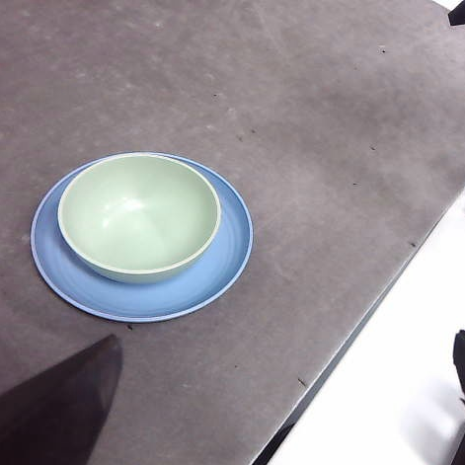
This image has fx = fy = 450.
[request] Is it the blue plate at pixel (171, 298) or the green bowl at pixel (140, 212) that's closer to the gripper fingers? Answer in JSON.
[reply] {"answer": "blue plate"}
